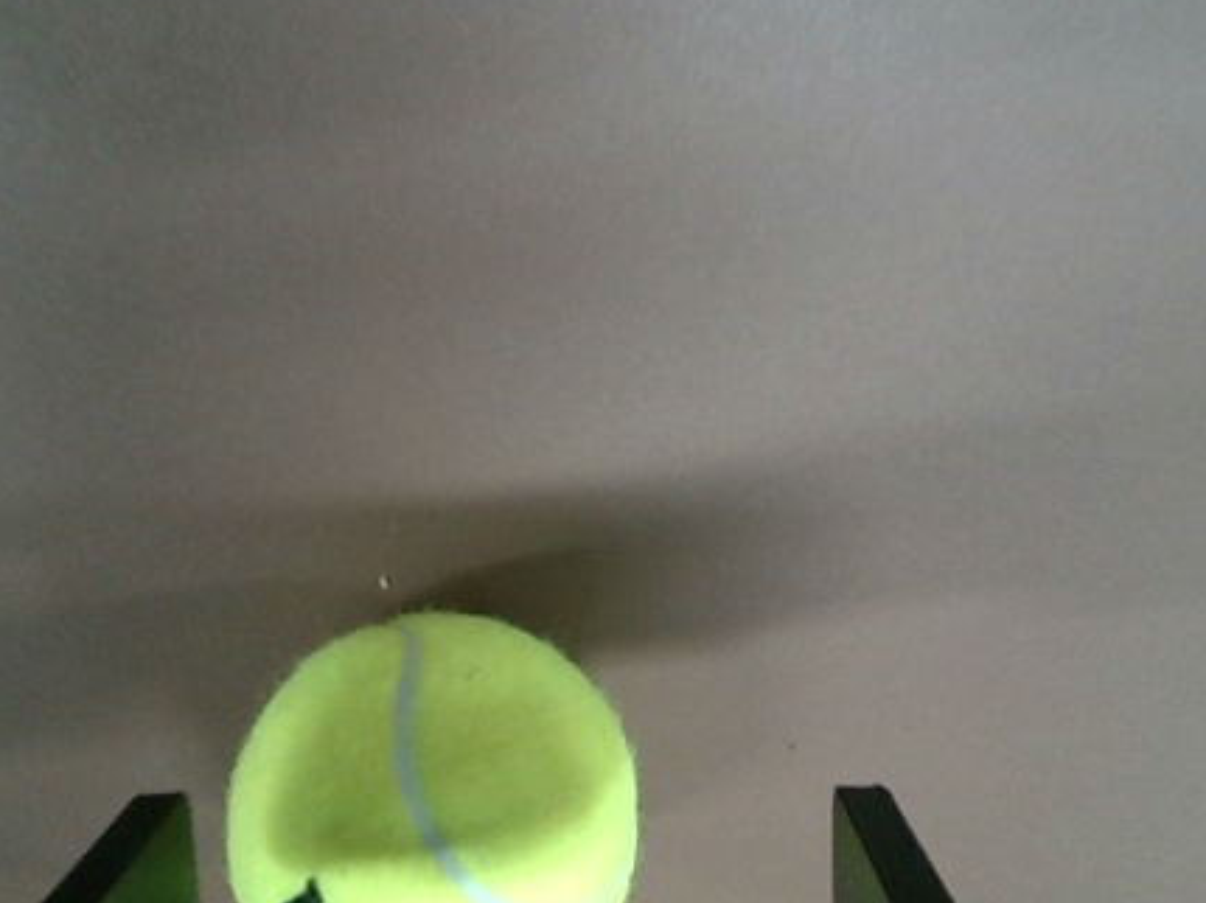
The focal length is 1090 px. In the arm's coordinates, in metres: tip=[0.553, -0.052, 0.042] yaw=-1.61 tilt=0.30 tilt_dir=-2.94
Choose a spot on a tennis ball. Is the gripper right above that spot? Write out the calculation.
Tennis ball: at (433, 783)
Going straight down, the gripper lands at: (515, 811)
Offset right in the picture ~ -0.012 m
Offset up in the picture ~ 0.008 m
Picture right, in the arm's axes = (cos(yaw), sin(yaw)) = (cos(-1.61), sin(-1.61)) = (-0.039, -0.999)
Picture up, in the arm's axes = (-sin(yaw), cos(yaw)) = (0.999, -0.039)
Move = offset right * picture right + offset up * picture up = -0.012 * (-0.039, -0.999) + 0.008 * (0.999, -0.039) = (0.008, 0.012) m
New position = tip + move = (0.553, -0.052) + (0.008, 0.012) = (0.561, -0.040) m
Length of the move = sqrt(0.008**2 + 0.012**2) = 0.014 m
Lined up (within 0.02 m)? 0.014 < 0.02, so yes
